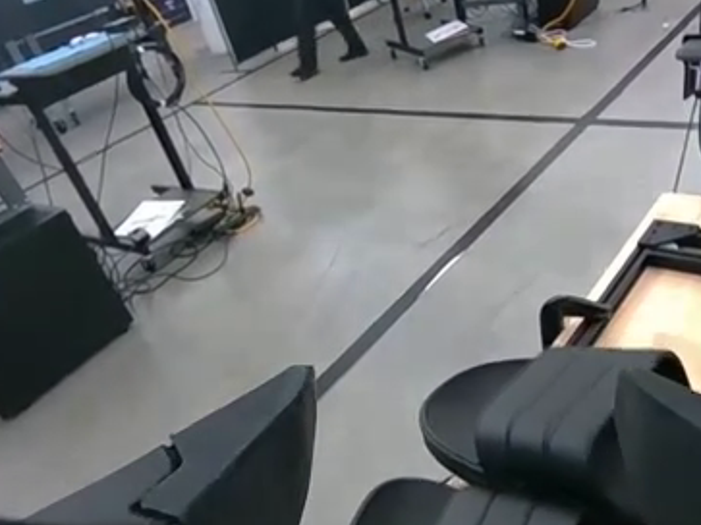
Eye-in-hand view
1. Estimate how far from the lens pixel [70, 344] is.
2.53m.
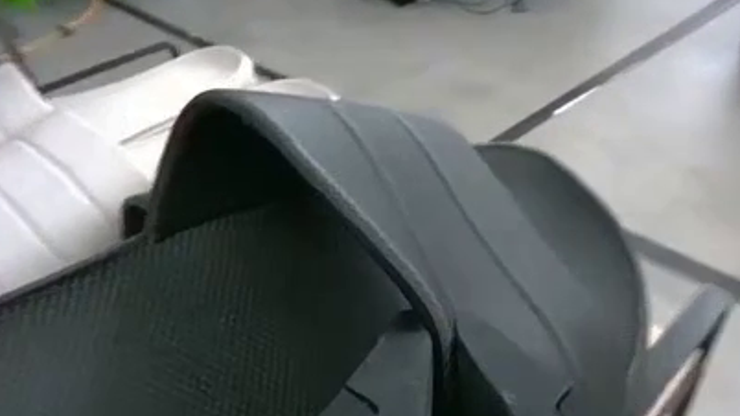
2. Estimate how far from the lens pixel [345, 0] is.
3.45m.
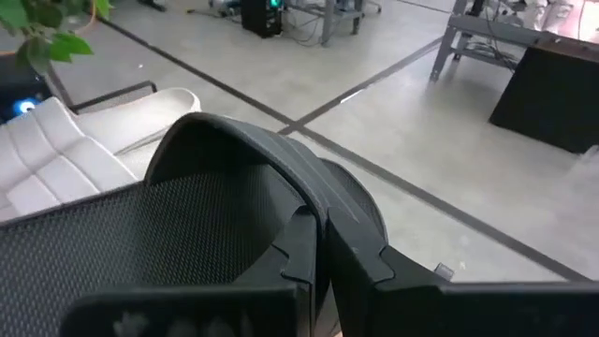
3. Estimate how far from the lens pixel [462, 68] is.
2.92m.
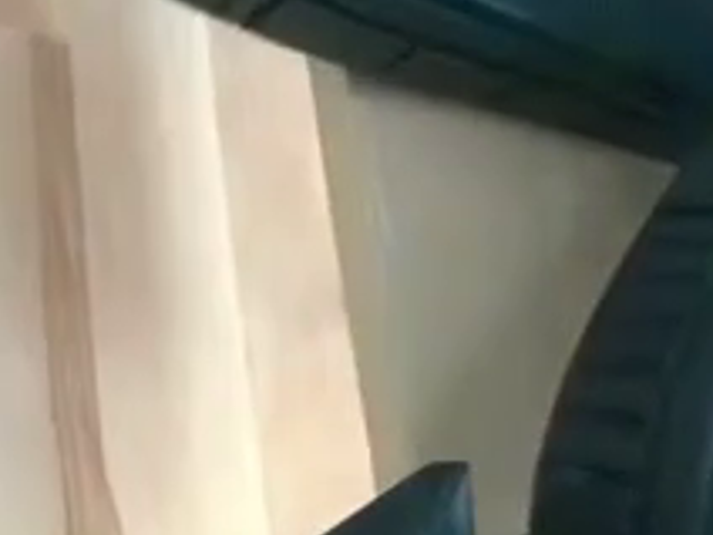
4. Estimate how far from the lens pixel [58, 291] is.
0.33m.
